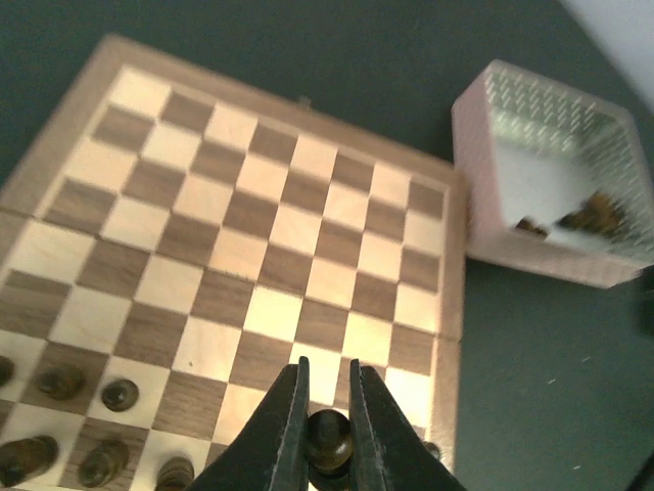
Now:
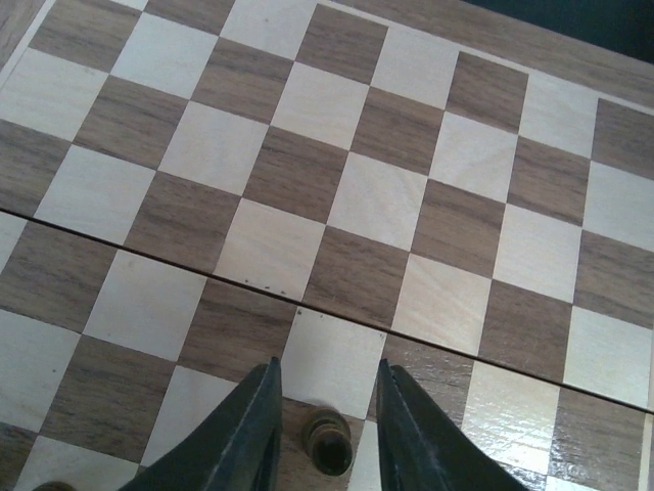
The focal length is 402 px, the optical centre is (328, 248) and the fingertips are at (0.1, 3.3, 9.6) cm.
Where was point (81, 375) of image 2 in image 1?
[134, 323]
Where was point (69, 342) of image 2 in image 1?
[125, 304]
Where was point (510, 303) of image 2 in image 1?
[366, 282]
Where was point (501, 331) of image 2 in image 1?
[362, 296]
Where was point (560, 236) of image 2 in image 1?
[391, 248]
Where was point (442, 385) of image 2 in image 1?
[333, 324]
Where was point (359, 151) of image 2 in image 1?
[284, 203]
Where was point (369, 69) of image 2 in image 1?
[288, 158]
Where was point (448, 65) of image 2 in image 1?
[331, 157]
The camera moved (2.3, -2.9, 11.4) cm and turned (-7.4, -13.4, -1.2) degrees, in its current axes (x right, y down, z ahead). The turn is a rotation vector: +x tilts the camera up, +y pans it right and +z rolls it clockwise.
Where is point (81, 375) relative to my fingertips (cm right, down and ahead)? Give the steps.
In image 1: (134, 323)
Lens distortion: small
Corrected for the turn = (134, 323) rotated by (7.4, 13.4, 1.2) degrees = (241, 264)
Parallax in x = 241 - 81 = 160 px
Pixels from centre = 241 - 328 = -87 px
Depth = (focal length * move right - pixels from centre * move ahead) / parallax = (402 * 2.3 - (-87) * 11.4) / 160 = (924.6 - (-991.8)) / 160 = 1916.4 / 160 = 12.0 cm
Right of the camera: about -7.5 cm
Down from the camera: about 3.9 cm
From the fingertips = (right, down, depth) - fingertips = (-7.5, 3.9, 12.0) - (0.1, 3.3, 9.6) = (-7.6, 0.6, 2.4) cm
Between the fingers? no
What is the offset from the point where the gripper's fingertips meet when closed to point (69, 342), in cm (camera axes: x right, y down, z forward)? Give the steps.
In image 1: (125, 304)
Lens distortion: small
Corrected for the turn = (125, 304) rotated by (7.4, 13.4, 1.2) degrees = (233, 246)
Parallax in x = 233 - 69 = 164 px
Pixels from centre = 233 - 328 = -95 px
Depth = (focal length * move right - pixels from centre * move ahead) / parallax = (402 * 2.3 - (-95) * 11.4) / 164 = (924.6 - (-1083)) / 164 = 2007.6 / 164 = 12.2 cm
Right of the camera = (x - centre x) * depth / focal length = (69 - 328) * 12.2 / 402 = -7.9 cm
Down from the camera = (y - centre y) * depth / focal length = (342 - 248) * 12.2 / 402 = 2.9 cm
From the fingertips = (right, down, depth) - fingertips = (-7.9, 2.9, 12.2) - (0.1, 3.3, 9.6) = (-8.0, -0.4, 2.6) cm
Between the fingers? no
